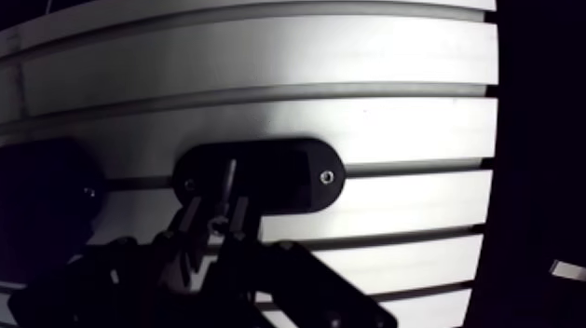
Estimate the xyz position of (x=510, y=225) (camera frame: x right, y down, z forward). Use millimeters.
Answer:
(232, 63, 326)

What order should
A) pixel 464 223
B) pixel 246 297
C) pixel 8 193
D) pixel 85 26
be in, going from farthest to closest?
pixel 464 223
pixel 85 26
pixel 8 193
pixel 246 297

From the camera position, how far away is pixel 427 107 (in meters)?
0.211

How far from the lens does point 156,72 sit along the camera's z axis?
0.657 ft

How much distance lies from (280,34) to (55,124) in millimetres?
165

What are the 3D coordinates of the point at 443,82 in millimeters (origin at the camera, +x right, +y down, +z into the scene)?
(95, -52, 207)

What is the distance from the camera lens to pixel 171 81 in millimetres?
202

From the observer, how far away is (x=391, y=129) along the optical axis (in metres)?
0.214

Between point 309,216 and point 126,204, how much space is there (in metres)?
0.125

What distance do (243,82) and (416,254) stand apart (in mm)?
166

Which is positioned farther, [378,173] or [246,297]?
[378,173]

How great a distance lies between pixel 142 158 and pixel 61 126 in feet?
0.218

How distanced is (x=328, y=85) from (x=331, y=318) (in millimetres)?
150

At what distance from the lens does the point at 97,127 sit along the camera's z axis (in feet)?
0.683

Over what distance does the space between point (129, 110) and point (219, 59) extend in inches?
2.71

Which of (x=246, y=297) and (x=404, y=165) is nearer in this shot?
(x=246, y=297)

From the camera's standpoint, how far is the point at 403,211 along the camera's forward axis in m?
0.229

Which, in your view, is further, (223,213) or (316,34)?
(316,34)

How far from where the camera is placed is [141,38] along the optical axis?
7.66 inches

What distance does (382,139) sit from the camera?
0.215 m

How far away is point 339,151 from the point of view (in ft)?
0.711

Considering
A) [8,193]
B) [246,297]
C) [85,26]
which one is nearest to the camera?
[246,297]

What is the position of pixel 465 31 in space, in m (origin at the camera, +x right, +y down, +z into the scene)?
(0.110, -0.086, 0.198)
